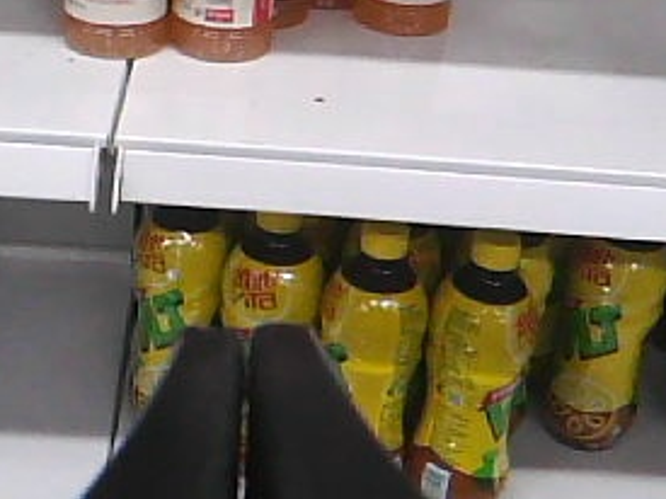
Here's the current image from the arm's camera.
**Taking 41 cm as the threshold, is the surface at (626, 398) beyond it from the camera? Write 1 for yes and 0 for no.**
1

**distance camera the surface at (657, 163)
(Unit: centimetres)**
65.8

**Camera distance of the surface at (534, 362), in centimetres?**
92.3

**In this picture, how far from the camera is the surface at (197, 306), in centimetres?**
81.5

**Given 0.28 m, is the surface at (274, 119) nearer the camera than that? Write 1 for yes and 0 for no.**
0

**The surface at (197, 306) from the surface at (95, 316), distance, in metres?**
0.203

